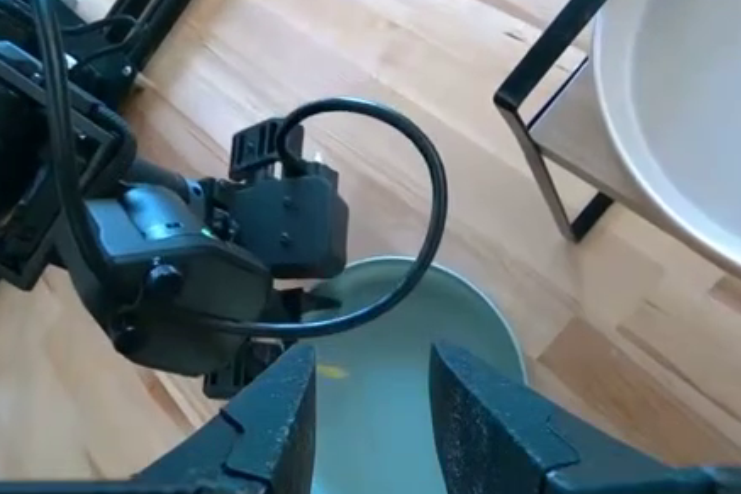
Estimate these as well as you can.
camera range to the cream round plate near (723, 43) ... 19.9 cm.
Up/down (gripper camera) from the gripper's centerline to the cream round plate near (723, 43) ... Up.
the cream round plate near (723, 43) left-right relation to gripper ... Right.
